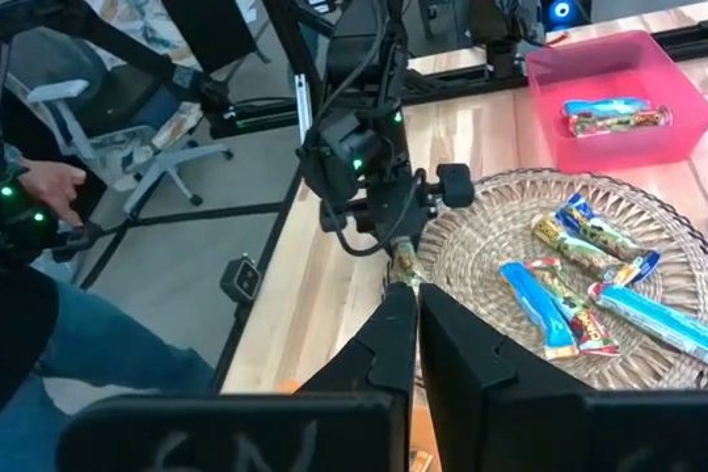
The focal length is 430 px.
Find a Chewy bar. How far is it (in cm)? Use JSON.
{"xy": [669, 325], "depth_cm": 39.9}
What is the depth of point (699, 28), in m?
0.70
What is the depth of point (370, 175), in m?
0.47
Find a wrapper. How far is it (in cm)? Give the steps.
Pixel: (532, 295)
Edges: (513, 262), (565, 356)
Apparent size = √((565 - 513)² + (356 - 262)²) = 107 px
True size ≈ 11.7 cm
Depth = focal length · true size / apparent size = 430 · 11.7 / 107 = 47.0 cm
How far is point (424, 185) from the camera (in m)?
0.48
